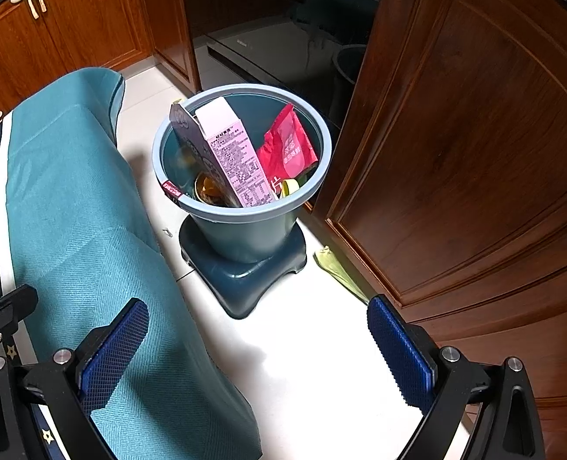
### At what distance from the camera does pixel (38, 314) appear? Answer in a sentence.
Its depth is about 0.154m.

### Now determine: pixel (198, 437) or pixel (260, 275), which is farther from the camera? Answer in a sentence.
Pixel (260, 275), it's more distant.

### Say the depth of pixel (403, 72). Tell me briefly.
About 0.249m from the camera.

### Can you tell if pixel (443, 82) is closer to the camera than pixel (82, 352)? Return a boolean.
false

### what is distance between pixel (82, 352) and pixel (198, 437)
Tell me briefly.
Close to 0.135m.

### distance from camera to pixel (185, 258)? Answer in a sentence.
Its depth is about 0.672m.

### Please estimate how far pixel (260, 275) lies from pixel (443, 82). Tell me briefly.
0.457m

